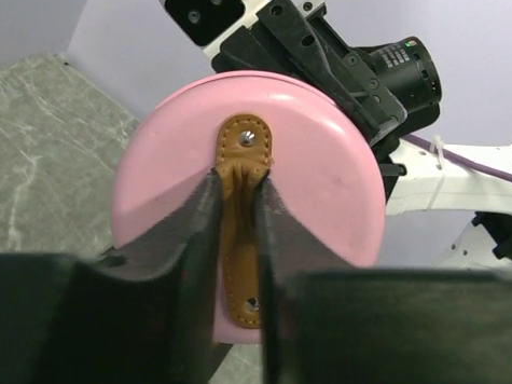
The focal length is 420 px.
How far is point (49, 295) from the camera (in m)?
0.033
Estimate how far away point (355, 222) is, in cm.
14.8
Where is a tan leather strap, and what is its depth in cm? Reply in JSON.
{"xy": [243, 150], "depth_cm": 13.6}
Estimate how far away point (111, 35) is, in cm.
86.7
